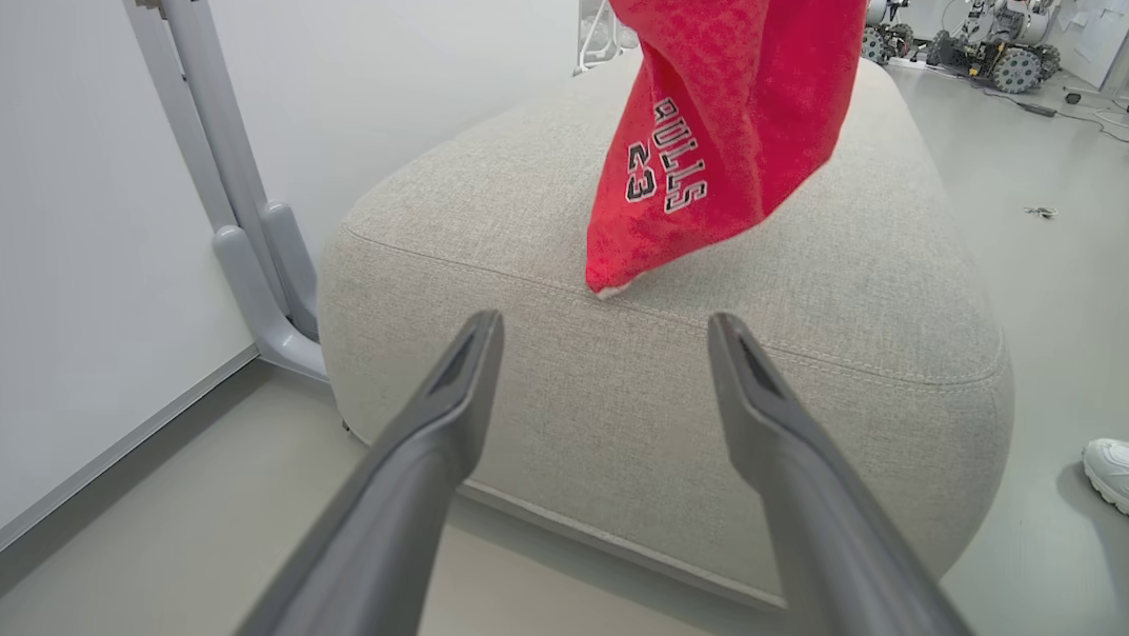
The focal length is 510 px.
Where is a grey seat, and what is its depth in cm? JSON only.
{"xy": [654, 411], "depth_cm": 34.1}
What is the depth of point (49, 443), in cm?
45.6
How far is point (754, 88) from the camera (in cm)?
26.4
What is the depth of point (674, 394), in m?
0.34
